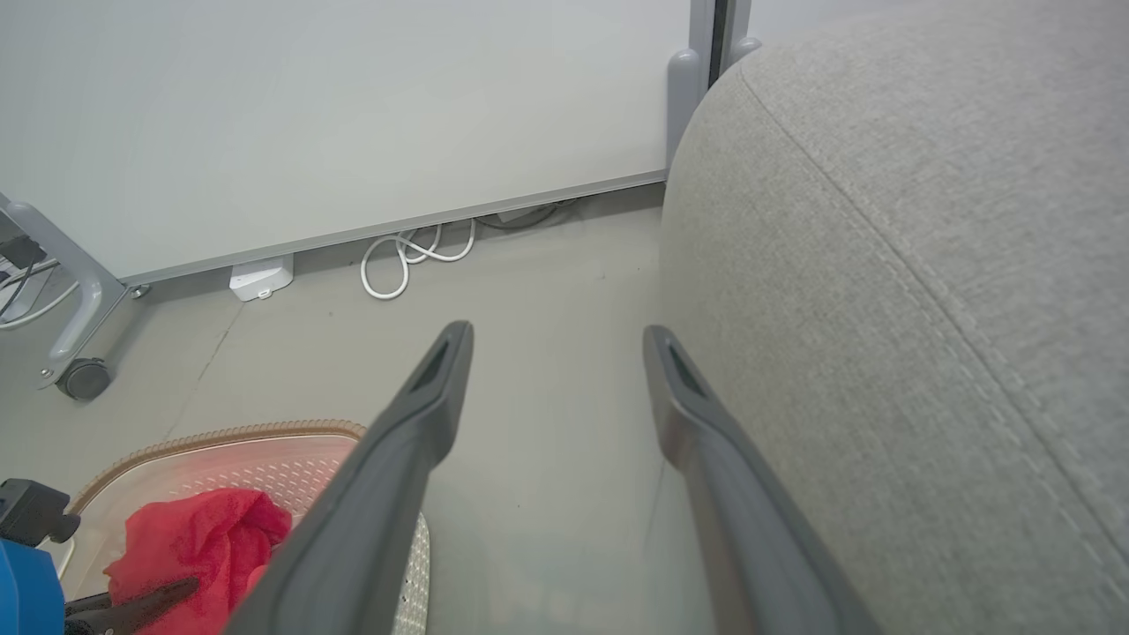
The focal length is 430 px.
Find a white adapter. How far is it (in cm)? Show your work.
Position in the image: (261, 274)
Endpoints: (228, 286), (293, 272)
Size in the image = √((293 - 228)² + (286 - 272)²) = 66 px
Physical size ≈ 10.4 cm
Depth = focal length × physical size / size in the image = 430 × 10.4 / 66 = 67.8 cm
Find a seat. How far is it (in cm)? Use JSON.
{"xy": [883, 265], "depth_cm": 14.3}
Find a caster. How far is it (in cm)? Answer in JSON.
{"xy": [84, 380], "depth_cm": 60.3}
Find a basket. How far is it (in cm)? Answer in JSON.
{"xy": [265, 440], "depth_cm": 35.5}
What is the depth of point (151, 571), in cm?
28.6
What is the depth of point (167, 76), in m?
0.47
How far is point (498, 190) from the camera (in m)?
0.64
